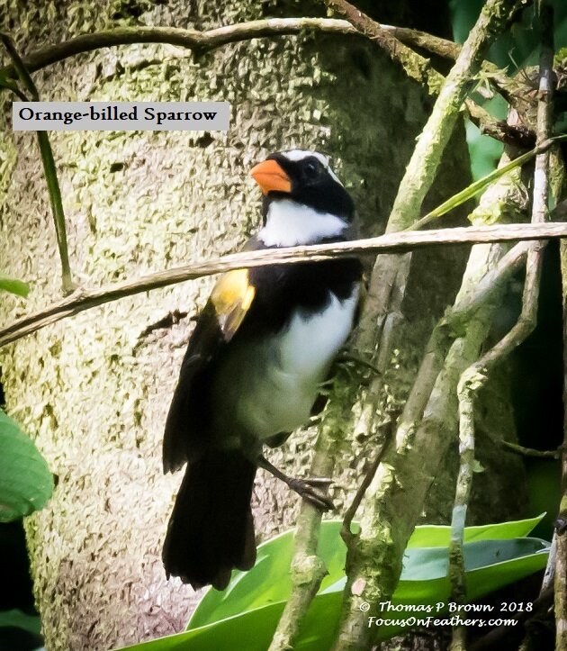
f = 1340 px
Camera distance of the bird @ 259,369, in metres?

The distance from the camera to the bird @ 259,369 is 0.418 metres.

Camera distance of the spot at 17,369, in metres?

The distance from the camera to the spot at 17,369 is 0.443 metres.

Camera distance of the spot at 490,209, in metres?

The distance from the camera to the spot at 490,209 is 0.420 metres.

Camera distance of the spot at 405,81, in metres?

The distance from the camera to the spot at 405,81 is 0.443 metres.

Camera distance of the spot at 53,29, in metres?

The distance from the camera to the spot at 53,29 is 0.452 metres.

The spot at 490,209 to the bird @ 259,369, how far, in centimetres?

The estimated distance from the bird @ 259,369 to the spot at 490,209 is 8.8 centimetres.

